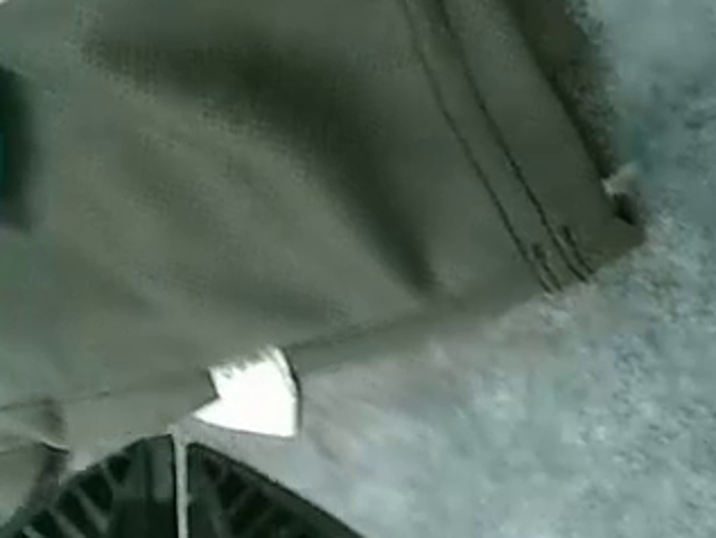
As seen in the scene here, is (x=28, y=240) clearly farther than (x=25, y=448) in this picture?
No

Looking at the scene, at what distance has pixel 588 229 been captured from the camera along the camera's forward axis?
0.19m

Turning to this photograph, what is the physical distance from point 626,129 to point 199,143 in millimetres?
86

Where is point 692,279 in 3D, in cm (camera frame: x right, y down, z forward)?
(6.4, 0.2, 20.6)

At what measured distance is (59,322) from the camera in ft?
0.67

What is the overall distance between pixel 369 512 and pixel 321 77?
9.9cm

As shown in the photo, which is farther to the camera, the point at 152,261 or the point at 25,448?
the point at 25,448

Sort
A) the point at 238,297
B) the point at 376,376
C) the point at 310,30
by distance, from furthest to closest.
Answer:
the point at 376,376
the point at 238,297
the point at 310,30

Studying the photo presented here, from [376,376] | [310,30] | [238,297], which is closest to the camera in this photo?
[310,30]

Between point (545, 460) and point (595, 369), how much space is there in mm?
21

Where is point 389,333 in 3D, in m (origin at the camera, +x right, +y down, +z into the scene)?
(0.006, 0.013, 0.206)

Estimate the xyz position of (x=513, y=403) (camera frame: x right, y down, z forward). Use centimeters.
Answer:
(3.2, 2.8, 21.6)

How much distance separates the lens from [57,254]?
0.632 feet

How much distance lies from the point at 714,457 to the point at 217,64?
4.74 inches

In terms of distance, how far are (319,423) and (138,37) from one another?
0.331ft

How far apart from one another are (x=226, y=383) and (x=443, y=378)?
46mm

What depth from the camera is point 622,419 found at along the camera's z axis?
0.21 m

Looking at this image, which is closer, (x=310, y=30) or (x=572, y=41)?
(x=310, y=30)

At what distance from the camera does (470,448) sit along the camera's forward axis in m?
0.22

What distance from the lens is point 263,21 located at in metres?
0.17

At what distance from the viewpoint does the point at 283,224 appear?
0.19 meters

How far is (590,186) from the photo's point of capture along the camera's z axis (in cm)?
19.3

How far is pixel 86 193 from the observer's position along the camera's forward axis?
0.598 feet
